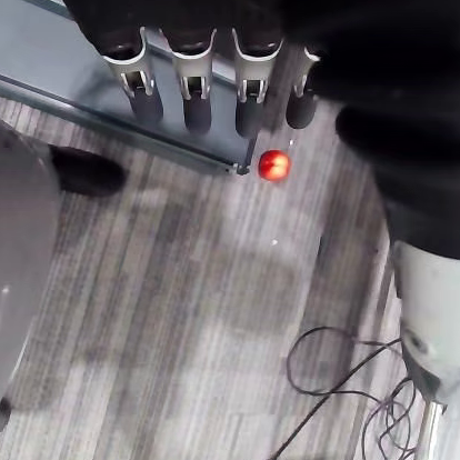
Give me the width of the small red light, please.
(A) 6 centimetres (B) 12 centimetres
A
